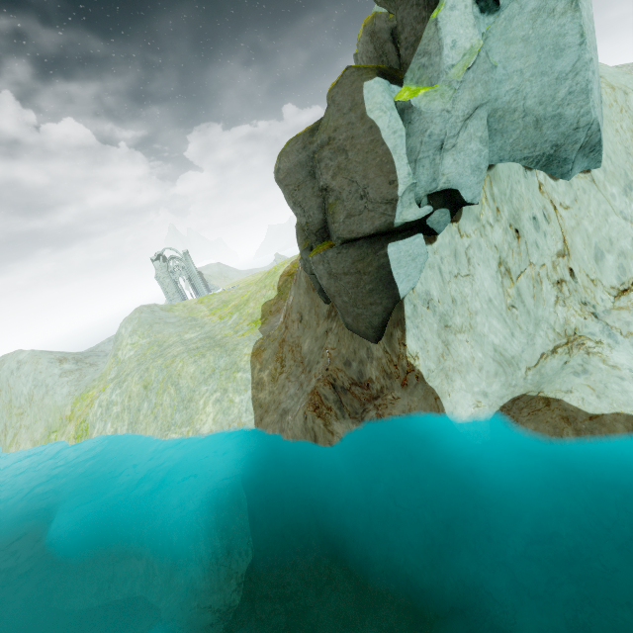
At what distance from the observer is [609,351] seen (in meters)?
11.1

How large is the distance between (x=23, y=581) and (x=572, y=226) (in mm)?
39968

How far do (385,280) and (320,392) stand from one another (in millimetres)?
6210

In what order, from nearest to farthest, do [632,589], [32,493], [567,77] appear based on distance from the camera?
[632,589]
[567,77]
[32,493]

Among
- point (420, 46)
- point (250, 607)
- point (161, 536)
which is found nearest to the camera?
point (420, 46)

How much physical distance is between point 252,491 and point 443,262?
1512 cm

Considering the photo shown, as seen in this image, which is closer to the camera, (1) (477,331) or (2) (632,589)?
(2) (632,589)

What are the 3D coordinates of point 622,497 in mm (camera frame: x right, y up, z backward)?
(9339, -5507, -9656)

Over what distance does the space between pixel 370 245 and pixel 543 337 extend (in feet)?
25.7

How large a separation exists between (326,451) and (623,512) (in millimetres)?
10181

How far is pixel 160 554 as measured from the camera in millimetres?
17609

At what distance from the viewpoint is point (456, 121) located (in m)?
11.2

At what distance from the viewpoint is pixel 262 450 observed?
690 inches

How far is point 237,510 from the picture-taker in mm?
16719

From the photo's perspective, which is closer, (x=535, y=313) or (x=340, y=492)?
(x=535, y=313)

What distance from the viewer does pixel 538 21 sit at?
33.8 ft

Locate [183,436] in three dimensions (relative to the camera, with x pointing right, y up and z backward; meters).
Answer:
(-8.73, -7.89, -20.78)

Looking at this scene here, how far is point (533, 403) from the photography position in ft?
38.4

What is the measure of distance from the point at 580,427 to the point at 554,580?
4593mm

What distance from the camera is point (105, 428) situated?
87.0 ft

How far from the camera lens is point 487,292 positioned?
13.5m

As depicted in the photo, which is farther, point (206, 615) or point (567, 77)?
point (206, 615)

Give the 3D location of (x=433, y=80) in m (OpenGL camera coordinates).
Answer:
(4.15, 8.36, -11.22)
